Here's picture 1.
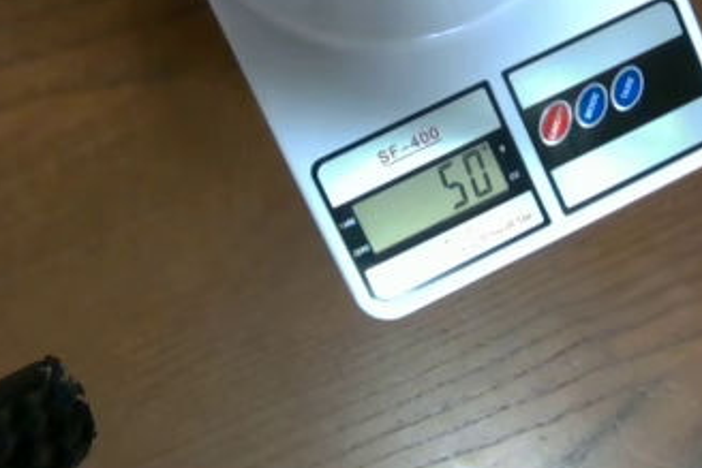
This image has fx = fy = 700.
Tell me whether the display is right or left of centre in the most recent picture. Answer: right
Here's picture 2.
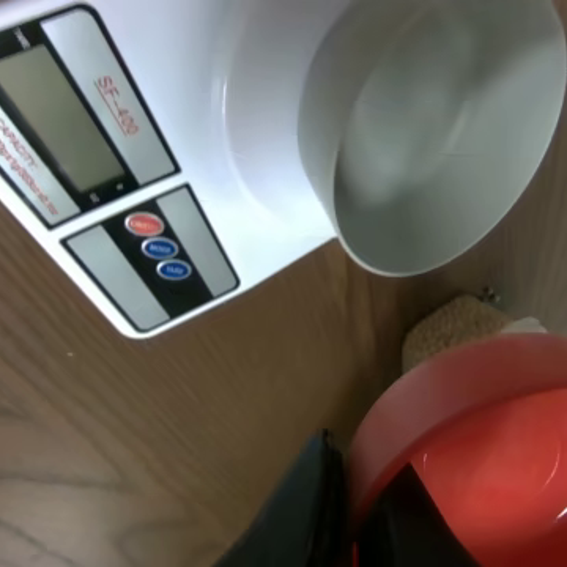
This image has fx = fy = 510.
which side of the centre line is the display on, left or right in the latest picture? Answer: left
